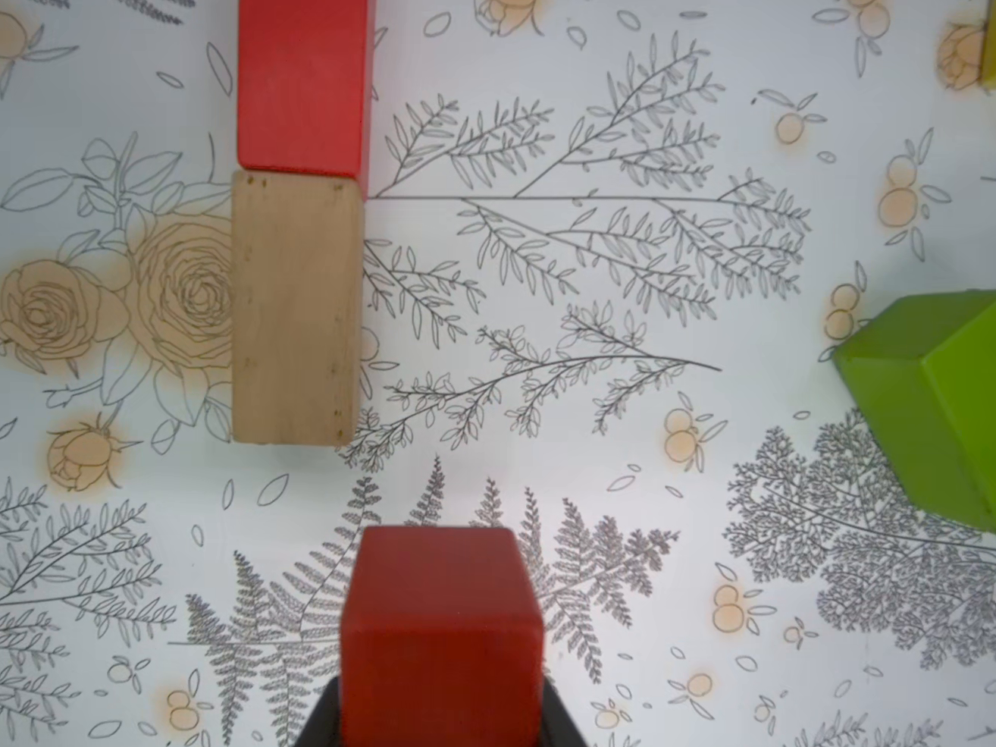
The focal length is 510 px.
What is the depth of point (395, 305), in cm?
15.1
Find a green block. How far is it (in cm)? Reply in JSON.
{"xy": [945, 375], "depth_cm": 13.6}
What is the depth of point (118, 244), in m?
0.144
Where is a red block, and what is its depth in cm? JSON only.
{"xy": [440, 618], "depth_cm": 6.9}
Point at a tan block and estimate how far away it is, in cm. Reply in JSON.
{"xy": [293, 214], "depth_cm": 11.8}
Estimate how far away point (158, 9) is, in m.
0.136
